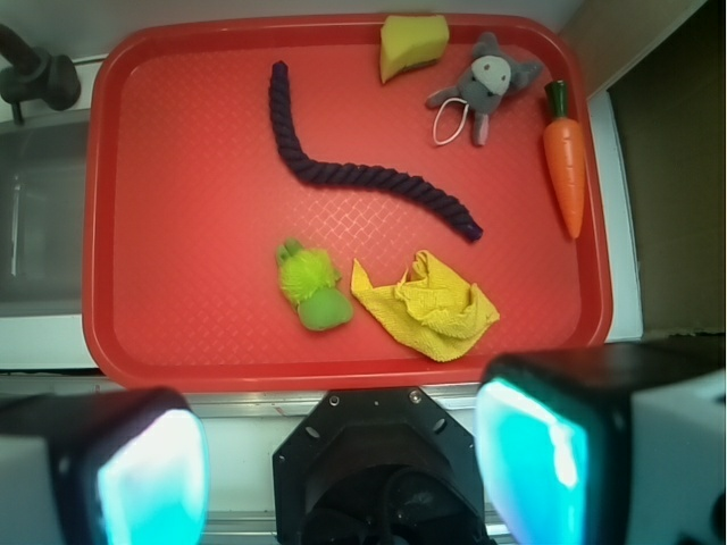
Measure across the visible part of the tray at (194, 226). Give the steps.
Physical size ≈ 41.2 cm
Opposite edges: (85, 210), (598, 193)
Size in the image = √((598 − 85)² + (210 − 193)²) = 513 px
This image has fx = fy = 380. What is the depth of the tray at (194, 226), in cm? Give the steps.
Distance = focal length × physical size / size in the image = 380 × 41.2 / 513 = 30.5 cm
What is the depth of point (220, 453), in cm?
28.8
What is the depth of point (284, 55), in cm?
31.8
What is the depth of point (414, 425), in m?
0.266
